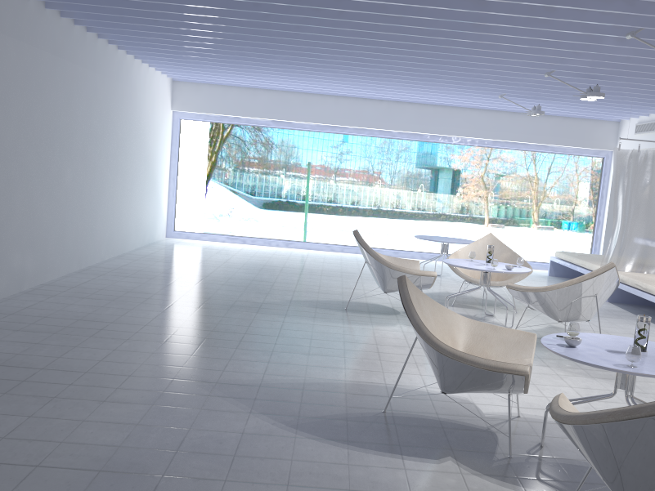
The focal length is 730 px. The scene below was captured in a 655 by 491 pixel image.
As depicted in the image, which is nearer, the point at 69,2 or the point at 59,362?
the point at 59,362

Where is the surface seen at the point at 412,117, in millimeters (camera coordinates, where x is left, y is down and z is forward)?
(-1331, -2003, 11357)

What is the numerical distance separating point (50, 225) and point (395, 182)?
24.4ft

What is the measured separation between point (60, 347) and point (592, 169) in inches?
429

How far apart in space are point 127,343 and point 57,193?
272cm

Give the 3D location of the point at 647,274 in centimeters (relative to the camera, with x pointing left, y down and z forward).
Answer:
(-372, 34, 832)

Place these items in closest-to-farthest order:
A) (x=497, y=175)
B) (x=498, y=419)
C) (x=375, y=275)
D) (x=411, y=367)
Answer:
(x=498, y=419) < (x=411, y=367) < (x=375, y=275) < (x=497, y=175)

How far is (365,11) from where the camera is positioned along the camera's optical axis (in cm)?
539

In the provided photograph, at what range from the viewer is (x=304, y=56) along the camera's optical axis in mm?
7827

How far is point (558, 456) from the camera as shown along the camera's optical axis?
345 centimetres

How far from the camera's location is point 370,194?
13256 millimetres

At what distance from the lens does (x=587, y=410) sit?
422cm

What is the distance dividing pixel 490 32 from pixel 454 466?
374 centimetres

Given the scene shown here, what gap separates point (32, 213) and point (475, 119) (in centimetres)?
711

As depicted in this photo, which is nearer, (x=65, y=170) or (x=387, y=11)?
(x=387, y=11)

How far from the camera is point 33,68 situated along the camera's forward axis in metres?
6.31

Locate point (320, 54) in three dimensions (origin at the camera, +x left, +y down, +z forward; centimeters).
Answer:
(8, -204, 782)

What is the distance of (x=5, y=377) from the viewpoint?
399cm

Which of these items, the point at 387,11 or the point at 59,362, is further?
the point at 387,11

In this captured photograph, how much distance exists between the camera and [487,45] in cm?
642

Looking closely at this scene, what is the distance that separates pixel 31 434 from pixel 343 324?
3.23 metres

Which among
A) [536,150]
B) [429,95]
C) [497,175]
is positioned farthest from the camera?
[497,175]

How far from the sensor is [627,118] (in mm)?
10934
